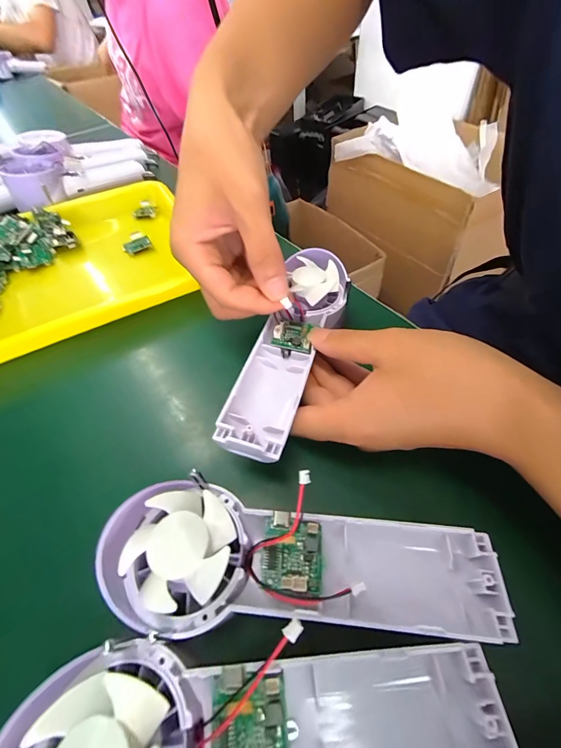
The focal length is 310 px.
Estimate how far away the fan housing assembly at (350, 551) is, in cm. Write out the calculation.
Opposite edges: (95, 559), (499, 564)
Actual span ≈ 17.9 cm
Span in pixels = sqrt((499 - 95)^2 + (564 - 559)^2) = 404 px
Depth = focal length * actual span / span in pixels = 310 * 17.9 / 404 = 13.7 cm
